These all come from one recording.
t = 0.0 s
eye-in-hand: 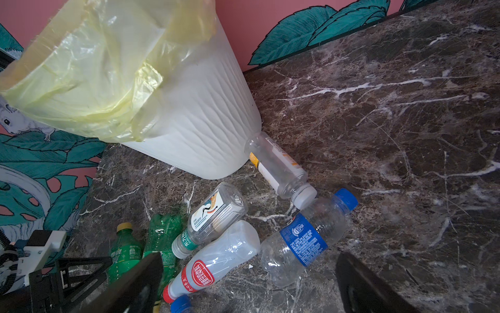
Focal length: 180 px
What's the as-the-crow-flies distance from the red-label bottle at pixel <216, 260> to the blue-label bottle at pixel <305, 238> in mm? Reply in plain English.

The red-label bottle at pixel <216, 260> and the blue-label bottle at pixel <305, 238> sit about 140 mm from each other.

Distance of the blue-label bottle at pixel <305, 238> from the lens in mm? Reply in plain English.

The blue-label bottle at pixel <305, 238> is at a depth of 233 mm.

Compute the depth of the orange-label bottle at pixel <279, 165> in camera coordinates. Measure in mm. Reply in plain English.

As far as I can tell, the orange-label bottle at pixel <279, 165> is 291 mm from the camera.

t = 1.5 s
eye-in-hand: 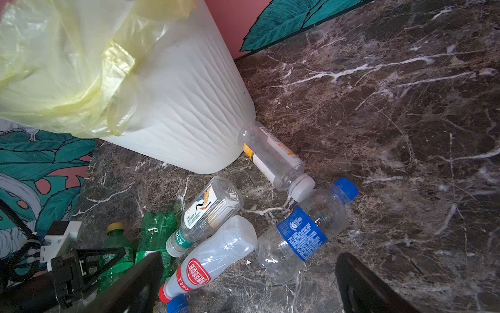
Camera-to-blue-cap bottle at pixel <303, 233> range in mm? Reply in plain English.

The blue-cap bottle at pixel <303, 233> is at a depth of 219 mm.

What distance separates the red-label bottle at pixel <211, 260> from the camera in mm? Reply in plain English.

The camera's distance to the red-label bottle at pixel <211, 260> comes out to 260 mm.

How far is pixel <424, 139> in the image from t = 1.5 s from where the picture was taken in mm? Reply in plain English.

As far as I can tell, pixel <424, 139> in the image from t = 1.5 s is 244 mm from the camera.

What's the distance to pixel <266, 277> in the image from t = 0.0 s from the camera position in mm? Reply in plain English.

The depth of pixel <266, 277> in the image from t = 0.0 s is 287 mm.

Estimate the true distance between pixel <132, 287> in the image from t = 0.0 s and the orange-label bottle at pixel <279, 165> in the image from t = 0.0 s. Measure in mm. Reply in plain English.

The orange-label bottle at pixel <279, 165> in the image from t = 0.0 s lies at a distance from pixel <132, 287> in the image from t = 0.0 s of about 244 mm.

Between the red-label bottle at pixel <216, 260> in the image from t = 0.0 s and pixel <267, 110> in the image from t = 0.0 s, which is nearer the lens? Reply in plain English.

Between pixel <267, 110> in the image from t = 0.0 s and the red-label bottle at pixel <216, 260> in the image from t = 0.0 s, the lens is nearest to the red-label bottle at pixel <216, 260> in the image from t = 0.0 s.

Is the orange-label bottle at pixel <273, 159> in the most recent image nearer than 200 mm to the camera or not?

Nope.

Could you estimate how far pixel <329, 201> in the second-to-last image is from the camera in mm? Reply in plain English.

Seen from the camera, pixel <329, 201> in the second-to-last image lies at a depth of 251 mm.

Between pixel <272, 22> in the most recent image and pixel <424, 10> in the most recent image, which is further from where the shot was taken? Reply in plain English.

Measured from the camera, the farther of pixel <424, 10> in the most recent image and pixel <272, 22> in the most recent image is pixel <272, 22> in the most recent image.

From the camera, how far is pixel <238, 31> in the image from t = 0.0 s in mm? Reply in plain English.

Pixel <238, 31> in the image from t = 0.0 s appears at a camera distance of 448 mm.

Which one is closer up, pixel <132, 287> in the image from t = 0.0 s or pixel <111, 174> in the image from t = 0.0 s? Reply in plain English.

In the depth comparison of pixel <132, 287> in the image from t = 0.0 s and pixel <111, 174> in the image from t = 0.0 s, the closer one is pixel <132, 287> in the image from t = 0.0 s.

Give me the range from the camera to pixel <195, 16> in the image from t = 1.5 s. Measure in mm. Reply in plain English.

Measured from the camera, pixel <195, 16> in the image from t = 1.5 s is 183 mm away.

